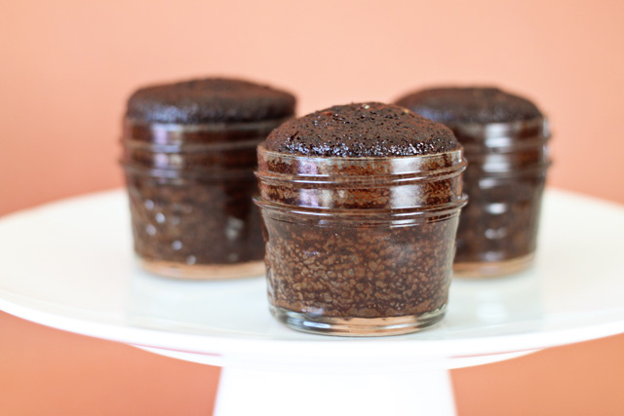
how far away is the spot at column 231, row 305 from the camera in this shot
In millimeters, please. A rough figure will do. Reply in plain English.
Along the camera's viewing axis, the spot at column 231, row 305 is 488 mm out.
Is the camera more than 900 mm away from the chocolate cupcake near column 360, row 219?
No.
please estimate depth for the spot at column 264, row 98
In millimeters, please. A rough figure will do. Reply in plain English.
The photo places the spot at column 264, row 98 at a depth of 516 mm.
